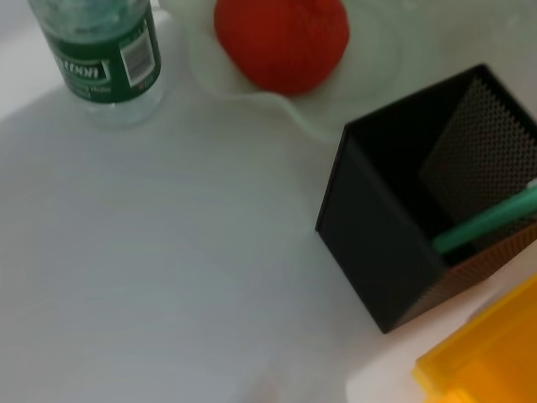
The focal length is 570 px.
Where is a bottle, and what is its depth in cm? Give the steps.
Pixel: (104, 48)
Edge pixels: (54, 56), (156, 38)
Size in the image = √((156 − 54)² + (56 − 38)²) = 104 px
Physical size ≈ 5.6 cm
Distance from the camera = focal length × physical size / size in the image = 570 × 5.6 / 104 = 30.7 cm
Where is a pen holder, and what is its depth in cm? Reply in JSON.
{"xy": [406, 239], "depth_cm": 23.4}
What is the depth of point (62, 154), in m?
0.354
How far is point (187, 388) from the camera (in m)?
0.292
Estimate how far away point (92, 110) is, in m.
0.350
